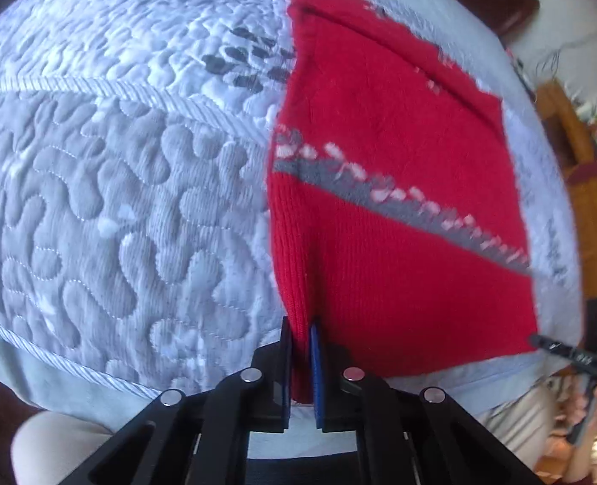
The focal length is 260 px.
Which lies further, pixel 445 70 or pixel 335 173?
pixel 445 70

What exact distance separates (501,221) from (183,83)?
0.391 meters

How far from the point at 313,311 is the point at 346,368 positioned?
5.8 cm

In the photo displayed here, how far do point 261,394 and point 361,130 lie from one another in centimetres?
19.6

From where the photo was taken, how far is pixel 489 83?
487 mm

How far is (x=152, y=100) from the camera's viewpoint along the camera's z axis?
13.1 centimetres

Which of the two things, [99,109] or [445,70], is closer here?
[99,109]

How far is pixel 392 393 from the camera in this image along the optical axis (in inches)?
2.58

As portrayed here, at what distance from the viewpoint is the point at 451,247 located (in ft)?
0.696

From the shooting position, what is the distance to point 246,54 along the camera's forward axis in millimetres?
175

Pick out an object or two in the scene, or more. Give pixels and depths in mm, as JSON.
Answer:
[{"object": "grey-white quilt", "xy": [101, 189], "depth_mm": 110}, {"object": "red knit sweater", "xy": [390, 172], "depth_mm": 196}]

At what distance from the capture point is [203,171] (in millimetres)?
137

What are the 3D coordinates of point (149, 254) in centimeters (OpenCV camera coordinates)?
(-7.5, 0.5, 11.7)

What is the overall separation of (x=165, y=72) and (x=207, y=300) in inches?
6.26

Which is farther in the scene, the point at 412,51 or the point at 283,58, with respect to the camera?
the point at 412,51

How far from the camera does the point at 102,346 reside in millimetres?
102

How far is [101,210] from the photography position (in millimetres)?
109

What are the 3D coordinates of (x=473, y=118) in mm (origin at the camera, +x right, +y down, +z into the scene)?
(304, -222, 344)
